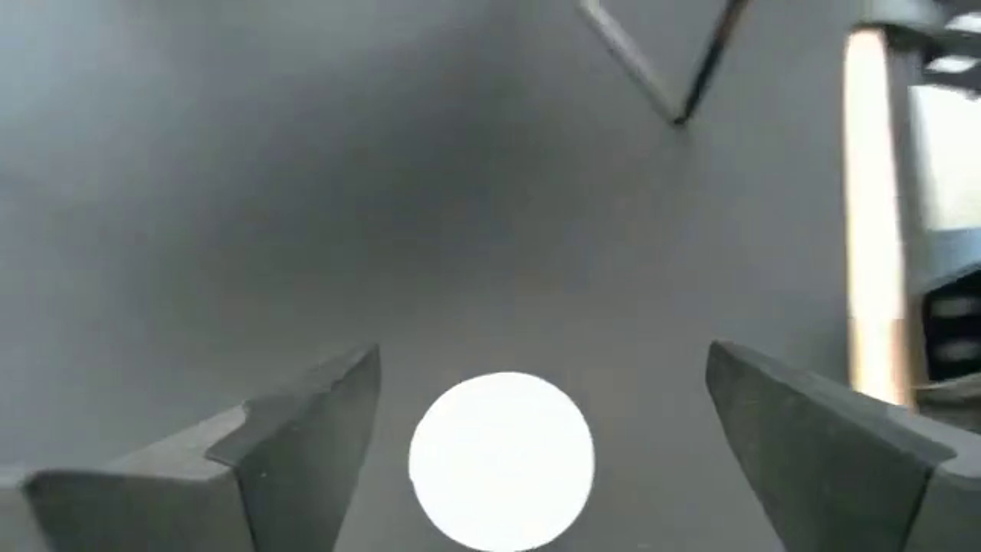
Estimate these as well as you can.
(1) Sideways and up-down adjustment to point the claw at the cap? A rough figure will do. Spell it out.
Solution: left one centimetre, then down three centimetres
